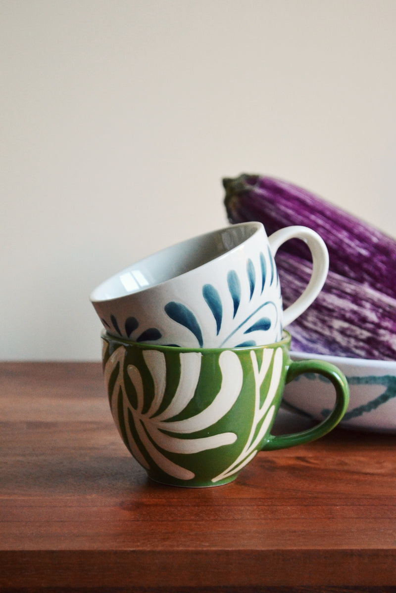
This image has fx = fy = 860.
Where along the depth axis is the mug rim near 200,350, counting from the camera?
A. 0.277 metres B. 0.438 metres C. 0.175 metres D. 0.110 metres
B
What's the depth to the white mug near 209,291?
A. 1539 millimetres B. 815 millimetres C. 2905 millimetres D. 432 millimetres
D
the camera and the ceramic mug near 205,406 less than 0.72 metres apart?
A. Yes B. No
A
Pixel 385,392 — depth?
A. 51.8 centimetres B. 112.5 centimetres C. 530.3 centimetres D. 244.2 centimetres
A
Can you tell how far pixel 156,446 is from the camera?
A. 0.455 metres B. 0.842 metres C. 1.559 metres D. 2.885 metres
A
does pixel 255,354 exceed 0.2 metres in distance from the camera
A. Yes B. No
A
